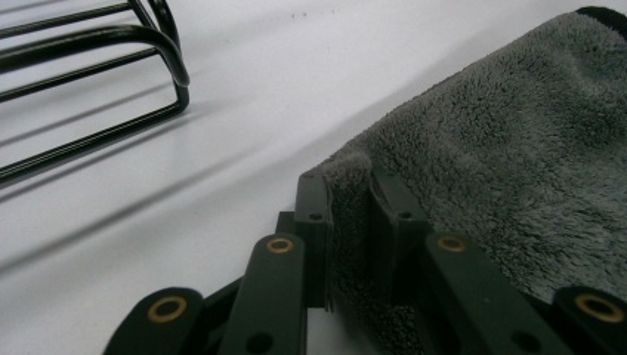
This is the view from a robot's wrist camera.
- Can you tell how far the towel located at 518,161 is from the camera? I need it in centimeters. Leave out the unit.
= 10.3
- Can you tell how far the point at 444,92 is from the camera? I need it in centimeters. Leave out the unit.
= 10.7
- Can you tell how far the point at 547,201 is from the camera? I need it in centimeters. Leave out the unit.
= 9.9
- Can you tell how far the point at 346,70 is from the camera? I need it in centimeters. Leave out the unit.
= 14.3
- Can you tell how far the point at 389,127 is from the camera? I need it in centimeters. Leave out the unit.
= 10.0
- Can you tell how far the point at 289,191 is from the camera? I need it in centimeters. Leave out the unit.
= 11.5
